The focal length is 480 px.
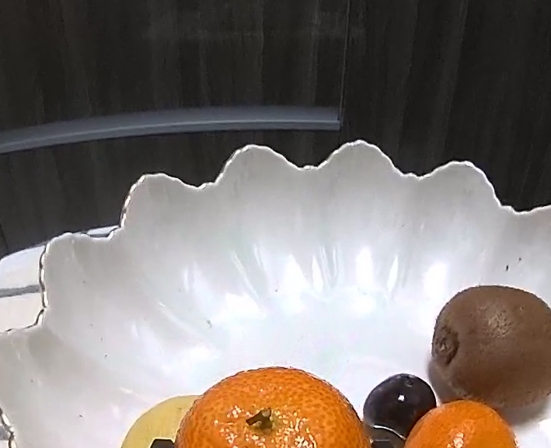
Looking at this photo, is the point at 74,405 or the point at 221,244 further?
the point at 221,244

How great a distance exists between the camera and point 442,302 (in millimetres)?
254

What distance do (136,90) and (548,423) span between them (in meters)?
0.670

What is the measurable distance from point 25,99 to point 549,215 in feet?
2.348

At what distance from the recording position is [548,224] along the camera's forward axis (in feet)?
0.765

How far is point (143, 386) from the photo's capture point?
196mm

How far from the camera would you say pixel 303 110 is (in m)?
0.724

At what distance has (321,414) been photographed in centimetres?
9.6

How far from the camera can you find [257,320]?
0.244 metres

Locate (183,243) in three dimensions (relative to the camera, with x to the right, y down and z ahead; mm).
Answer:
(-47, 9, 242)

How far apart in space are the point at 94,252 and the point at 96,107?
1.825 feet

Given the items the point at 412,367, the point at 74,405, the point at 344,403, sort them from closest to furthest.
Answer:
1. the point at 344,403
2. the point at 74,405
3. the point at 412,367

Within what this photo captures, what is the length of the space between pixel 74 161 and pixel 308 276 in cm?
58.6

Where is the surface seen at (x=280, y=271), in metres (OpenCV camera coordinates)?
(0.003, 0.026, 0.262)

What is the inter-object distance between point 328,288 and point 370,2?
53.0 cm

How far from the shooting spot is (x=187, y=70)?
2.216 feet

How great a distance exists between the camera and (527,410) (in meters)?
0.192

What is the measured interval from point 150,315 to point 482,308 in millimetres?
150

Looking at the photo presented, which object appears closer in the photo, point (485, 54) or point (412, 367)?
point (412, 367)

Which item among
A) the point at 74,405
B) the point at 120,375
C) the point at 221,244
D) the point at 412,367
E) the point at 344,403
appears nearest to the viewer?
the point at 344,403

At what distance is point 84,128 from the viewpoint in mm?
701

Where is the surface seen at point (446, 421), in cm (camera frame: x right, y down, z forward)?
(6.0, 6.6, 14.8)
